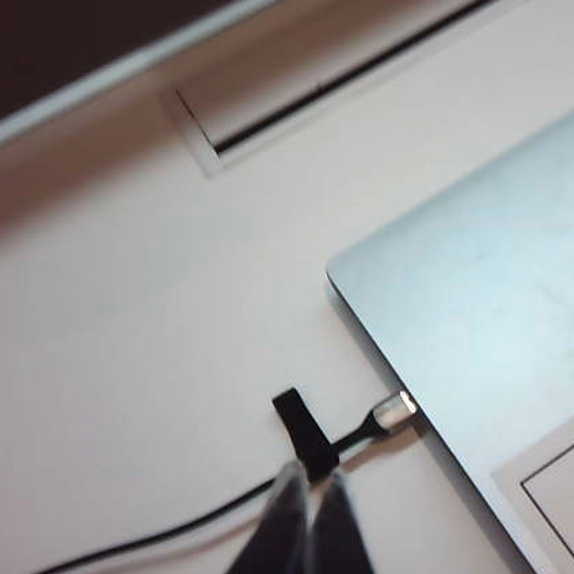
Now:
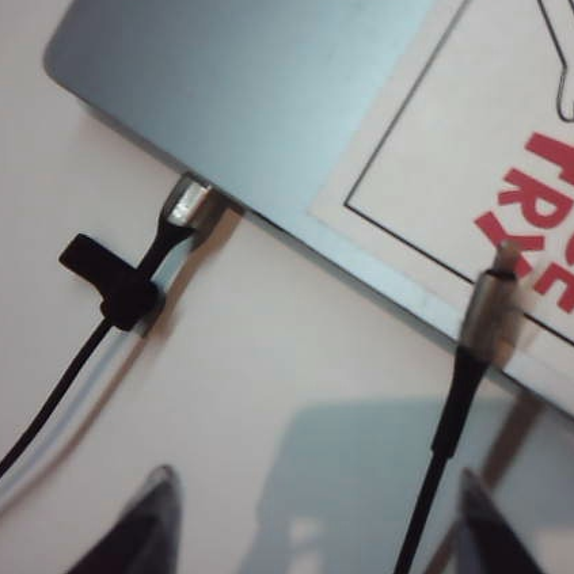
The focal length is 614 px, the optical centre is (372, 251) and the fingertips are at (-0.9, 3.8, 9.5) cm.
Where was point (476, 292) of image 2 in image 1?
out of view
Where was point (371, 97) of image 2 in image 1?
[563, 418]
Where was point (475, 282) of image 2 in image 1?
out of view
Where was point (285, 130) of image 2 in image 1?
[493, 408]
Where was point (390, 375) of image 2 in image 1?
out of view
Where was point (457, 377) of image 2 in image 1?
out of view
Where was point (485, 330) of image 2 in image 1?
out of view
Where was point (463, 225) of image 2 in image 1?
out of view
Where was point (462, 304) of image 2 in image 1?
out of view
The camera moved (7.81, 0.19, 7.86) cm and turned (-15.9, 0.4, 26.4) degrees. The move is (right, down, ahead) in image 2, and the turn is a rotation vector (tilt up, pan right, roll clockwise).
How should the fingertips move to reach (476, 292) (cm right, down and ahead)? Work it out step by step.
Match in image 1: out of view, so can't triangulate
Depth by eye: about 13.1 cm
Right of the camera = (x - centre x) * depth / focal length = (476 - 372) * 13.1 / 614 = 2.2 cm
Down from the camera = (y - centre y) * depth / focal length = (292 - 251) * 13.1 / 614 = 0.9 cm
Offset = (right, down, depth) - fingertips = (2.2, 0.9, 13.1) - (-0.9, 3.8, 9.5) = (3.1, -2.9, 3.6) cm
Would the fingertips close on that exact spot? no
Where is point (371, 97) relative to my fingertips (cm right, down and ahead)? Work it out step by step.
Match in image 1: (563, 418)
Lens distortion: small
Corrected for the turn = (563, 418) rotated by (15.9, -0.4, -26.4) degrees = (570, 151)
Disparity in x = 570 - 371 = 199 px
Pixels from centre = 570 - 372 = 198 px
Depth = (focal length * move right - pixels from centre * move ahead) / disparity = (614 * 7.81 - 198 * 7.86) / 199 = (4795.34 - 1556.28) / 199 = 3239.06 / 199 = 16.3 cm
Right of the camera = (x - centre x) * depth / focal length = (371 - 372) * 16.3 / 614 = 0.0 cm
Down from the camera = (y - centre y) * depth / focal length = (97 - 251) * 16.3 / 614 = -4.1 cm
Offset = (right, down, depth) - fingertips = (0.0, -4.1, 16.3) - (-0.9, 3.8, 9.5) = (0.9, -7.9, 6.8) cm
Would the fingertips close on that exact spot? no
